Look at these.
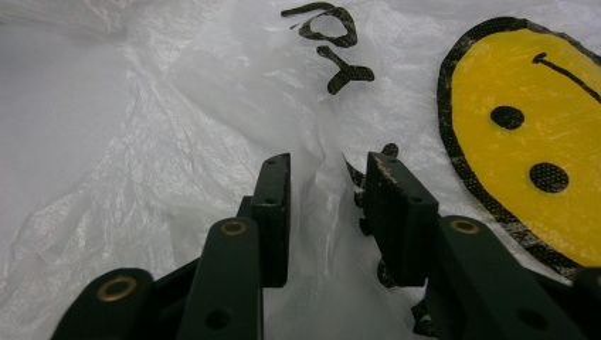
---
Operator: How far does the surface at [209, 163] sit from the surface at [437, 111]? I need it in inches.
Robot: 3.7
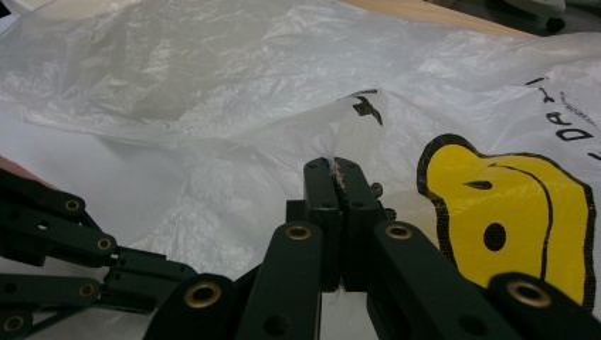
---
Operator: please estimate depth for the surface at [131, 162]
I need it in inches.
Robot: 9.0
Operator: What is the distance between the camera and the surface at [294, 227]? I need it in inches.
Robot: 3.0
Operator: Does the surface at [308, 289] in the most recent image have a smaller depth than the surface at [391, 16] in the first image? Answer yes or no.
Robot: yes
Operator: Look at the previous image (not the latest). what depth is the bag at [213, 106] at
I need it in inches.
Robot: 4.7
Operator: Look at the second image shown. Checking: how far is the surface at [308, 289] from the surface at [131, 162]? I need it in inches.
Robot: 8.5
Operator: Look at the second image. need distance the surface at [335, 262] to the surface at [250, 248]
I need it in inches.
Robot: 4.5
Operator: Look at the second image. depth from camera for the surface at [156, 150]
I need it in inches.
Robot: 9.2
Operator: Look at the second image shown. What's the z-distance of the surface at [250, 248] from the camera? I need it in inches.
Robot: 7.4
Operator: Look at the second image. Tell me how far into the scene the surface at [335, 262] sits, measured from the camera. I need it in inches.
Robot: 3.2
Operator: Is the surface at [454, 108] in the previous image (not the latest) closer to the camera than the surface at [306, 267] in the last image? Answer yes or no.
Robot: no
